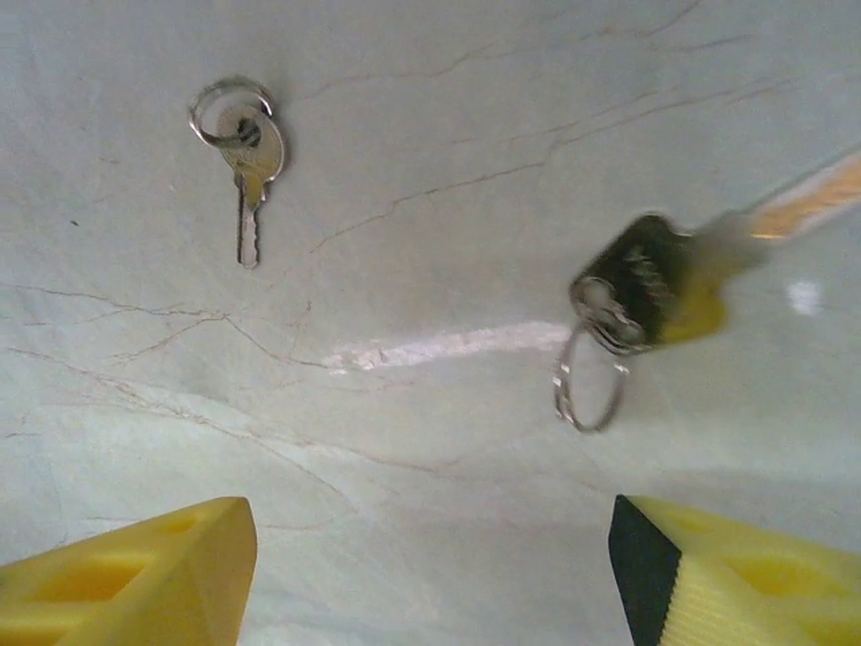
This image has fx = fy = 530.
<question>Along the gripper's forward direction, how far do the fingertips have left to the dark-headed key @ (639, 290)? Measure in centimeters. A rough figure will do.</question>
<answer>2 cm</answer>
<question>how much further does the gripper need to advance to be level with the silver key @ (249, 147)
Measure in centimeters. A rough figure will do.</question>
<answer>4 cm</answer>
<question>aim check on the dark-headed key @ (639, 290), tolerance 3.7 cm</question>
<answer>no</answer>
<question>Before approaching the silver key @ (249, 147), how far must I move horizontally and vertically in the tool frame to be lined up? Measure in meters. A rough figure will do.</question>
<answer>left 0.04 m, up 0.06 m</answer>
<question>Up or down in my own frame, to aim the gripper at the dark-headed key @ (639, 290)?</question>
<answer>up</answer>
